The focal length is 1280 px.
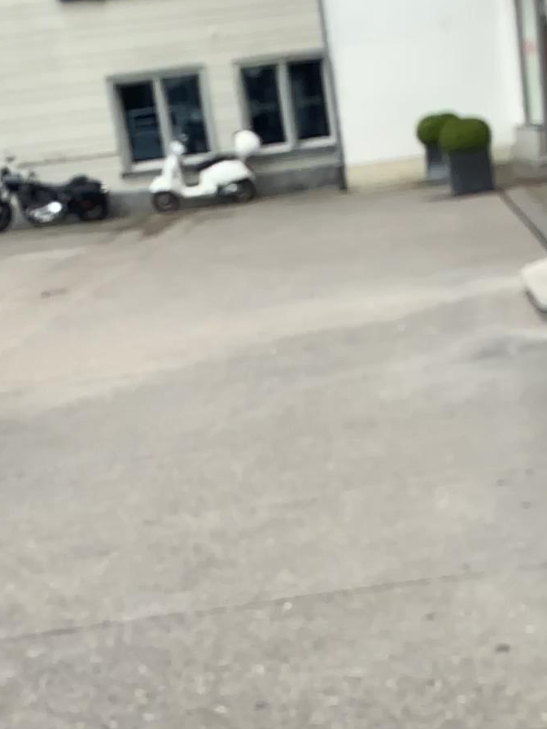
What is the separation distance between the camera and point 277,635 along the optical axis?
416 centimetres

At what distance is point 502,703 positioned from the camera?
342 centimetres

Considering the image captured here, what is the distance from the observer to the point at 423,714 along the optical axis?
3.44 m

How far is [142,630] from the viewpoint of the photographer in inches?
174
